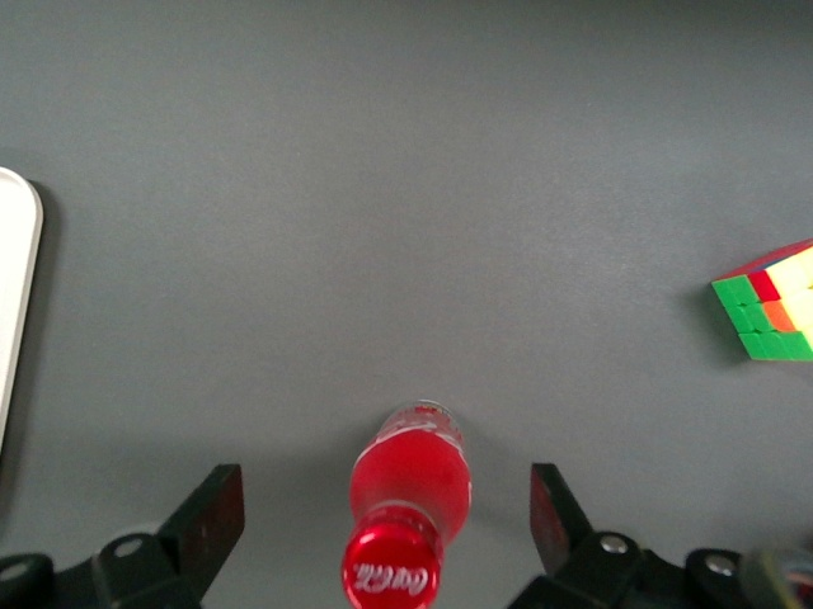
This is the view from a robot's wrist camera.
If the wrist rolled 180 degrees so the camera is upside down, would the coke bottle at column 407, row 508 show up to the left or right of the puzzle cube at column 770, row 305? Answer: right
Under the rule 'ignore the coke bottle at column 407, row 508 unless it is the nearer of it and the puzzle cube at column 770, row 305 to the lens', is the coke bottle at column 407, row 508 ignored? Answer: no
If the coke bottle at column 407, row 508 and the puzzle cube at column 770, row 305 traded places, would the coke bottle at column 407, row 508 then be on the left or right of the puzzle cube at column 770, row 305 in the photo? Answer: right
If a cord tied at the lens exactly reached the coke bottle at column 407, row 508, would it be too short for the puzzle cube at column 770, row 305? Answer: yes
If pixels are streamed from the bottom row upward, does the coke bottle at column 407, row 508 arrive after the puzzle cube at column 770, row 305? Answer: no
